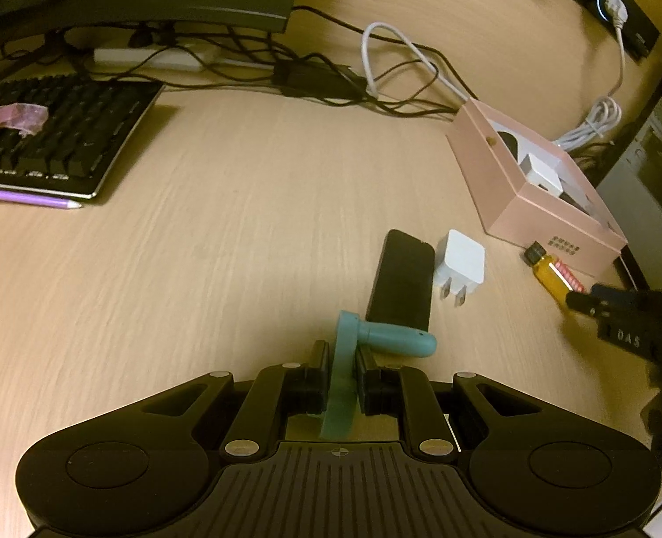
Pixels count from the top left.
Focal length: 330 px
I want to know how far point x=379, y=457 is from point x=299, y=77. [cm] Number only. 38.1
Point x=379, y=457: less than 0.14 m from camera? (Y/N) Y
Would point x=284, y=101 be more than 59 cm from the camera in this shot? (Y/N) N
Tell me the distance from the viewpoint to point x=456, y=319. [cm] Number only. 21.4
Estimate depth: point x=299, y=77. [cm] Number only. 33.3
